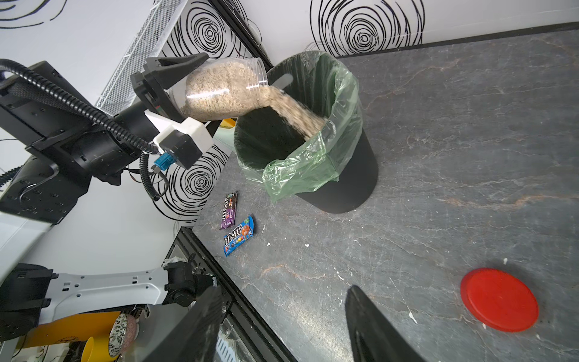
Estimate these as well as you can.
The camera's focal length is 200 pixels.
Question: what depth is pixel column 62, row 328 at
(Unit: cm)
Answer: Around 70.8 cm

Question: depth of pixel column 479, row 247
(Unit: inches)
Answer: Around 12.1 in

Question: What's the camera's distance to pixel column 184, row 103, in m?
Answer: Around 0.274 m

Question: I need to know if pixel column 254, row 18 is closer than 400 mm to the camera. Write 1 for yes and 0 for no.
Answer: 0

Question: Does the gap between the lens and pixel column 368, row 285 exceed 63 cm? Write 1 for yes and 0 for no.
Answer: 0

